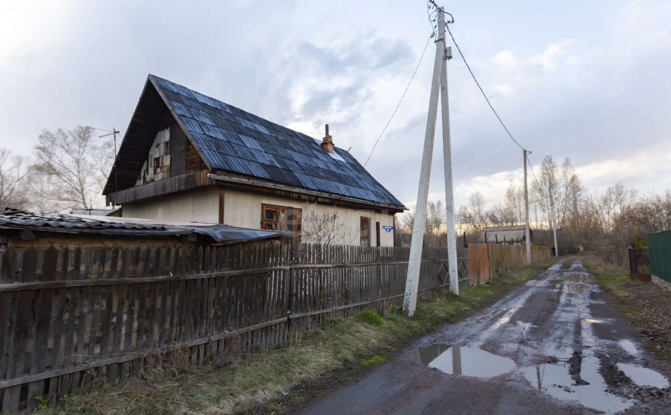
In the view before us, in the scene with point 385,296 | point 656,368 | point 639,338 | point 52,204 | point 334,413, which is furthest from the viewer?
point 52,204

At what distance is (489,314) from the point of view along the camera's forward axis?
1096 cm

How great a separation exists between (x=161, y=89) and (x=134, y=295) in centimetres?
820

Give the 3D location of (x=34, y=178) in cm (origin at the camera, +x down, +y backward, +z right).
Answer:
(-261, -3266, -2681)

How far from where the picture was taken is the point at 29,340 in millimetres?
3623

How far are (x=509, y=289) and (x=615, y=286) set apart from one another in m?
4.44

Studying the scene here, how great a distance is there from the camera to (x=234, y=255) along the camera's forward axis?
5871 mm

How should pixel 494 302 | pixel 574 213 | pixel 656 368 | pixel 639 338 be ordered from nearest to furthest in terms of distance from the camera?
pixel 656 368
pixel 639 338
pixel 494 302
pixel 574 213

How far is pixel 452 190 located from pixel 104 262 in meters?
11.4

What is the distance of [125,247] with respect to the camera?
4633 millimetres

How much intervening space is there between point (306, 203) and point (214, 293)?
646 centimetres

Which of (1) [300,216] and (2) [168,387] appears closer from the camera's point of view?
(2) [168,387]

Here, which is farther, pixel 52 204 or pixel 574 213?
pixel 574 213

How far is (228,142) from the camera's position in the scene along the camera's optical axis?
10.8 meters

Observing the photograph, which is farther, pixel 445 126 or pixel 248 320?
pixel 445 126

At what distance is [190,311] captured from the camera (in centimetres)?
514

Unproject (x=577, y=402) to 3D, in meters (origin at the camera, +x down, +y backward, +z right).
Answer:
(2.36, -4.44, 2.93)

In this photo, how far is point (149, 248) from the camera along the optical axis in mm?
4680

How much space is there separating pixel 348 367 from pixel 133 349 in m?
3.22

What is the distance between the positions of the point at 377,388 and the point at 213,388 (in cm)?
217

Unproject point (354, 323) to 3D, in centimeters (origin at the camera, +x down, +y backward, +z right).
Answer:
(251, -793, 40)

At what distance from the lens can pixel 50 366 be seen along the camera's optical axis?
3.75m

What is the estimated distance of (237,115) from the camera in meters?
13.4
